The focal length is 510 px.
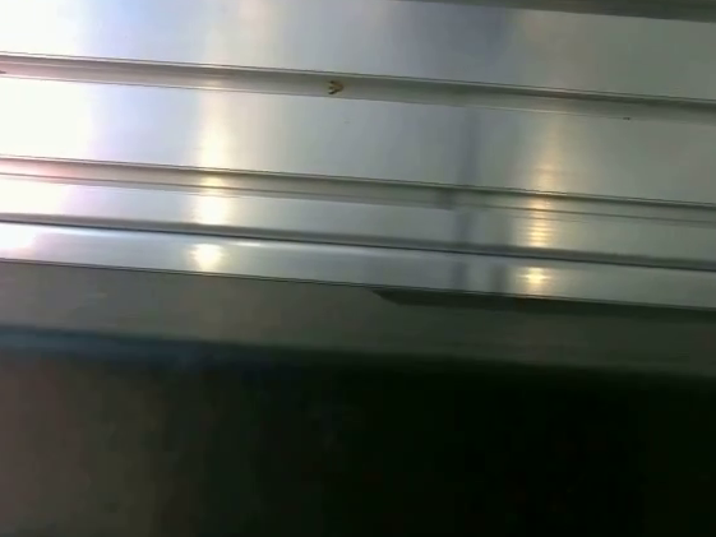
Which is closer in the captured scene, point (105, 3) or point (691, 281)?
point (105, 3)

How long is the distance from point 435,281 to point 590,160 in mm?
81

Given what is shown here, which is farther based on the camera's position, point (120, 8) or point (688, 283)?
point (688, 283)

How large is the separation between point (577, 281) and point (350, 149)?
114 millimetres

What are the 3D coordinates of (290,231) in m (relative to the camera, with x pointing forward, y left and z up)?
(0.219, 0.029, 0.016)

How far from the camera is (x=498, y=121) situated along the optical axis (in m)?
0.210

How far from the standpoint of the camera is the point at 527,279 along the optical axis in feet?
0.735

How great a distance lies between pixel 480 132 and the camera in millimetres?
210

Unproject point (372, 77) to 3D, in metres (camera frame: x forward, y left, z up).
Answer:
(0.198, -0.005, 0.074)

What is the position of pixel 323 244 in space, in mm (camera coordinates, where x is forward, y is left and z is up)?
(220, 15, 10)

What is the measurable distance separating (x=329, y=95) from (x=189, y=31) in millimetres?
59

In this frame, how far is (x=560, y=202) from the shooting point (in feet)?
0.725

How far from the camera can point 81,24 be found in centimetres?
19.1

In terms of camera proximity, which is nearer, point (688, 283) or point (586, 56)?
point (586, 56)

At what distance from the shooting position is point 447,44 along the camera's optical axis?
19.7 cm

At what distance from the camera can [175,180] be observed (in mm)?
210

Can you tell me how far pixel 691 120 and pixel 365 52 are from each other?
0.137 meters

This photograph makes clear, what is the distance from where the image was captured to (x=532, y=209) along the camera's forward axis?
0.728 feet

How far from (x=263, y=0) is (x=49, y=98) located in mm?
94

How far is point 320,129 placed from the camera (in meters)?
0.206

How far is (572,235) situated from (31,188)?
0.769ft
